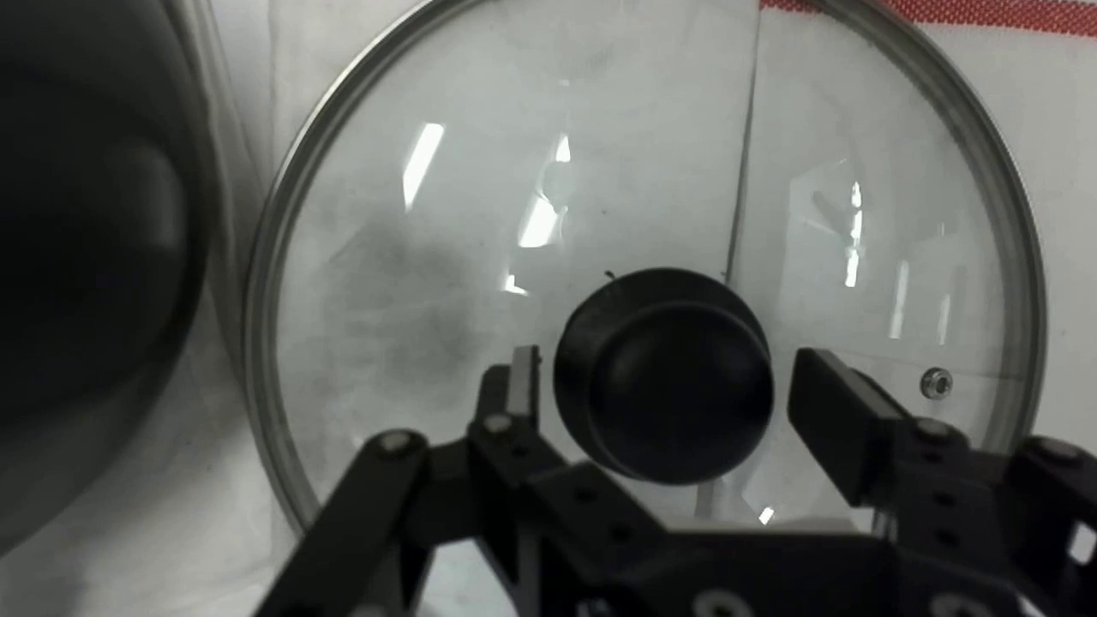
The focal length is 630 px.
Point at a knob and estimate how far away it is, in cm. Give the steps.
Position in the image: (678, 394)
Edge pixels: (554, 376), (772, 376)
Size in pixels = 772 - 554 = 218 px
True size ≈ 5.7 cm
Distance from the camera = focal length × true size / size in pixels = 630 × 5.7 / 218 = 16.5 cm
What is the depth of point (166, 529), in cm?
21.7
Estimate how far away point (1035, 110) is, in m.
0.199
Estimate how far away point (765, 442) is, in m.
0.211
